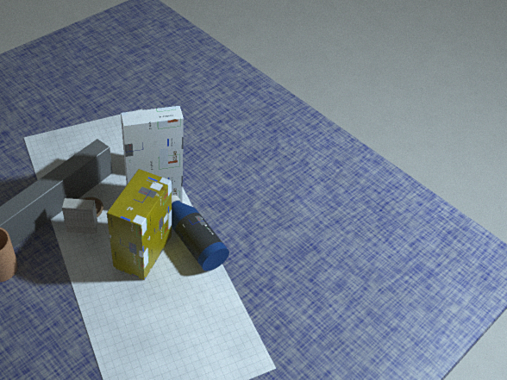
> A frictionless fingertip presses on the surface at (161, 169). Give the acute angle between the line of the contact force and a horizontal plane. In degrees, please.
0
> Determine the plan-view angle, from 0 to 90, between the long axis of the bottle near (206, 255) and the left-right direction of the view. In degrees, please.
55
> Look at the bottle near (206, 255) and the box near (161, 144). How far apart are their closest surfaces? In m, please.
0.005
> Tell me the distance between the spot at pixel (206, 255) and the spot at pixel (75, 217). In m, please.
0.240
